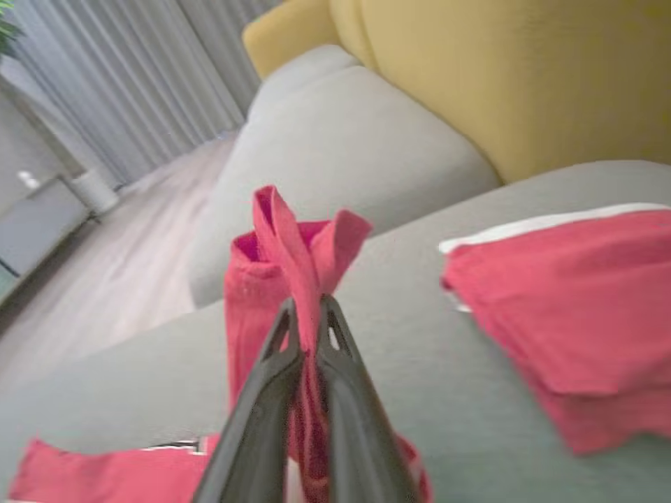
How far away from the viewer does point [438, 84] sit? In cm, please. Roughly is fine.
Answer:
69 centimetres.
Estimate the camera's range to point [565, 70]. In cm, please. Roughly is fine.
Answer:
42 centimetres, roughly.
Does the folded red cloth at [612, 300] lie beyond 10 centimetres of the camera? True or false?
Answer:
true
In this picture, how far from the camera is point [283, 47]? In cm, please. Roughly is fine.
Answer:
Approximately 240 centimetres.
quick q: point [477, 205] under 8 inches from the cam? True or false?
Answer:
false
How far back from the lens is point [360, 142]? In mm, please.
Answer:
It's roughly 676 millimetres from the lens.
